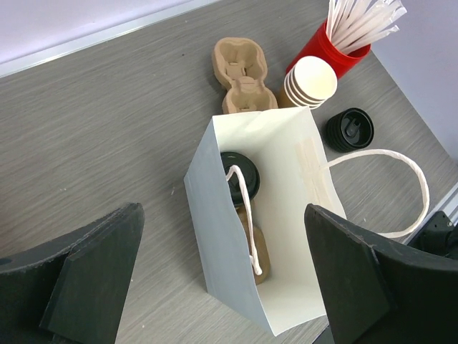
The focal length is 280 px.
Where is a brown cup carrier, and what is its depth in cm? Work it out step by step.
Position in the image: (237, 57)
Opposite edges: (218, 80), (267, 69)
Span in the image = sqrt((267 - 218)**2 + (80 - 69)**2) = 50 px
Physical span ~ 10.3 cm
Distance from the camera = focal length * physical span / span in the image = 280 * 10.3 / 50 = 57.7 cm
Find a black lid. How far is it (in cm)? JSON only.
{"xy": [231, 158], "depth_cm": 42.7}
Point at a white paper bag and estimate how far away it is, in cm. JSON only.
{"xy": [280, 140], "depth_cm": 37.0}
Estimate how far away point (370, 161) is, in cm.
66.5
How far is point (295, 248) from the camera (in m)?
0.392
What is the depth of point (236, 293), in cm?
31.4
